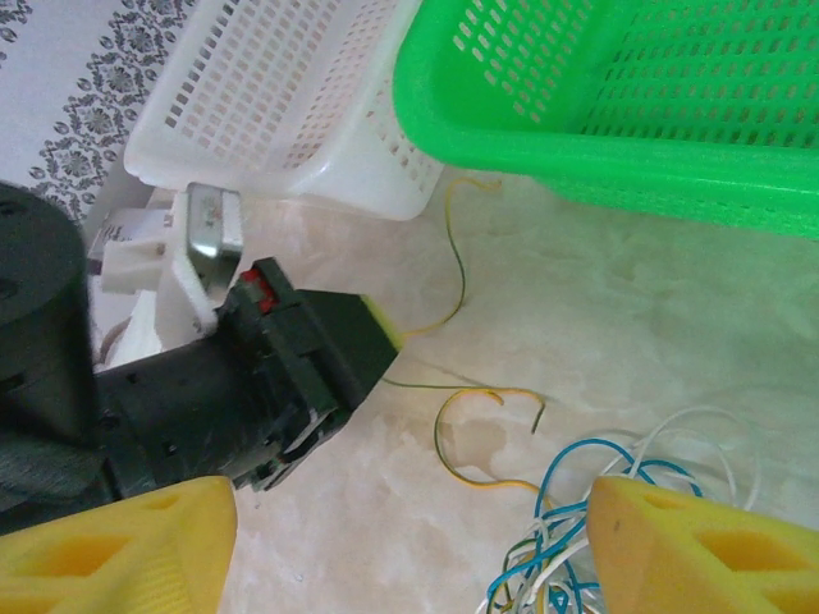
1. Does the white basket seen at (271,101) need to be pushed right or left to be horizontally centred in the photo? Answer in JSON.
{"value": "right"}
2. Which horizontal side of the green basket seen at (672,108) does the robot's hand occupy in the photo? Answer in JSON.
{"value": "left"}
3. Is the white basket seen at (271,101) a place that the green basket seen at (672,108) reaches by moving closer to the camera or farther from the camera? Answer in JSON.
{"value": "farther"}
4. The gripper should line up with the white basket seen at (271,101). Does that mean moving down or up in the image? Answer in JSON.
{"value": "up"}
